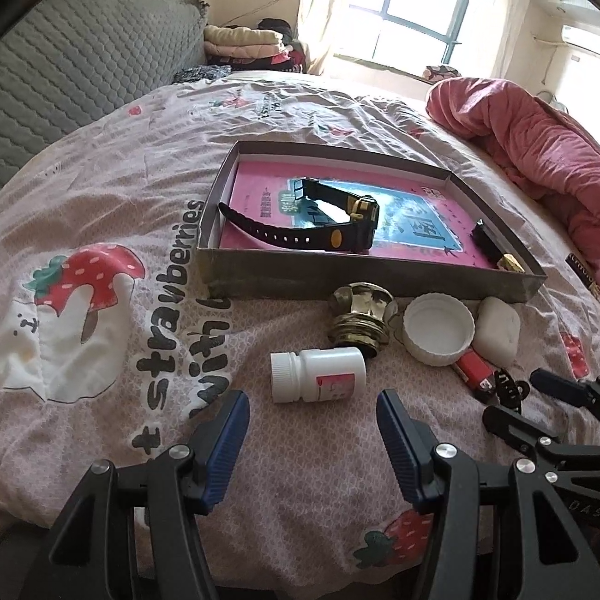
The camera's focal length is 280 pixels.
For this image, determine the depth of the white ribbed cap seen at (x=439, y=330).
0.175 m
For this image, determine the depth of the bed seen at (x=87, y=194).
0.198 m
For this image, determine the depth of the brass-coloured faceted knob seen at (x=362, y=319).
0.157 m
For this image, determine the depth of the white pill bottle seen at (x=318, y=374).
0.133 m
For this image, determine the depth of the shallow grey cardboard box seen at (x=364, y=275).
0.176 m
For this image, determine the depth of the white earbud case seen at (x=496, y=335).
0.188 m
